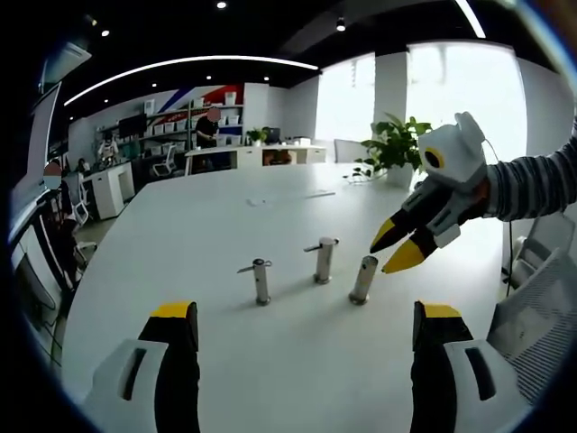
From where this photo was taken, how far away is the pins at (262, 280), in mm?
Approximately 199 millimetres.
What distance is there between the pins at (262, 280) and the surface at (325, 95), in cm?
Close to 471.5 centimetres.
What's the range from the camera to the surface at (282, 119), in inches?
Looks like 207.8 inches.
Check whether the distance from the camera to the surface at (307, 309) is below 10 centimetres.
no
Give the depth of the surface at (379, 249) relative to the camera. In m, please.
0.219 metres, roughly.
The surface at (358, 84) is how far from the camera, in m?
Its depth is about 2.913 metres.
